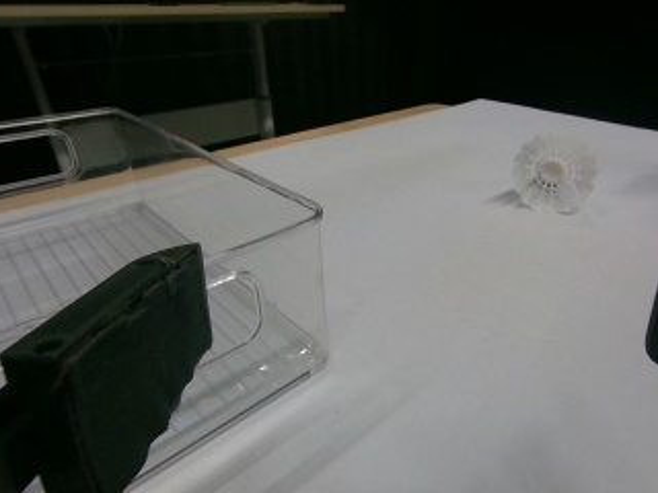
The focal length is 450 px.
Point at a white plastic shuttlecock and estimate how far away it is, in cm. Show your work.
Position in the image: (554, 161)
Opposite edges: (515, 173), (595, 173)
Span in pixels = 595 − 515 = 80 px
Real span ≈ 6.2 cm
Depth = focal length × real span / span in pixels = 450 × 6.2 / 80 = 34.9 cm
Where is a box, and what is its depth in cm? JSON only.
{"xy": [85, 190], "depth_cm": 36.1}
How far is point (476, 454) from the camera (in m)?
0.171
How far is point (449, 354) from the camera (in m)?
0.218
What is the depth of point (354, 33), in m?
1.556
